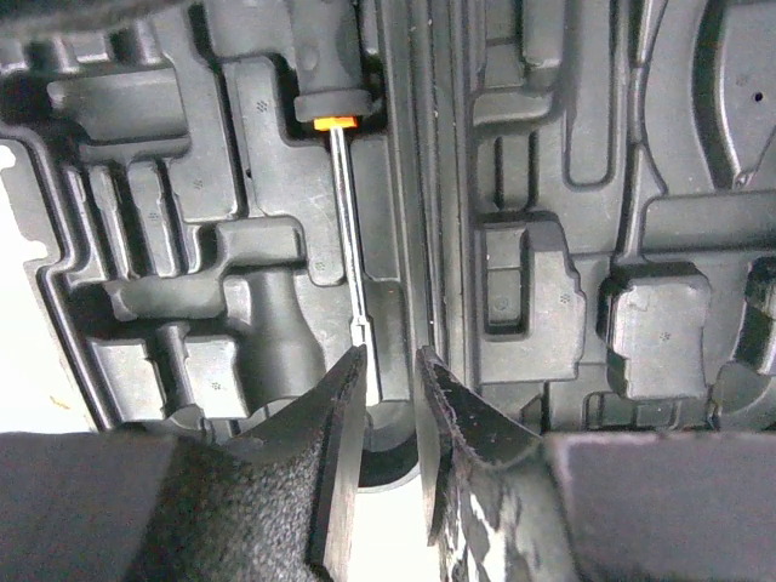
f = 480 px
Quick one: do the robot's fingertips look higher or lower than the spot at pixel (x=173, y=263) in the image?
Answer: lower
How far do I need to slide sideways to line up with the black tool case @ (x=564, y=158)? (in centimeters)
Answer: right by 6.3
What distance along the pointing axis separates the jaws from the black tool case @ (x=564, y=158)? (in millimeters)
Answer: 66
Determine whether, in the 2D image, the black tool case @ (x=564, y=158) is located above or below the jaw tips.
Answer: above
